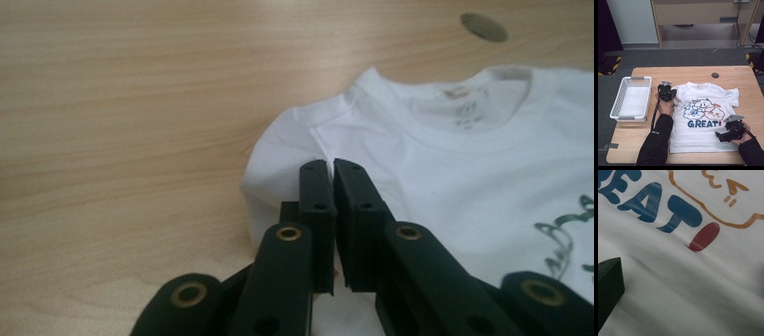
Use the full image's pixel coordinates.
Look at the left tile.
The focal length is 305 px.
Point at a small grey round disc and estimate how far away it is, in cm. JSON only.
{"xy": [485, 25], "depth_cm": 29.9}
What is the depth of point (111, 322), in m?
0.113
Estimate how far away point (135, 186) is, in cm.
14.4
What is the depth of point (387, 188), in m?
0.163
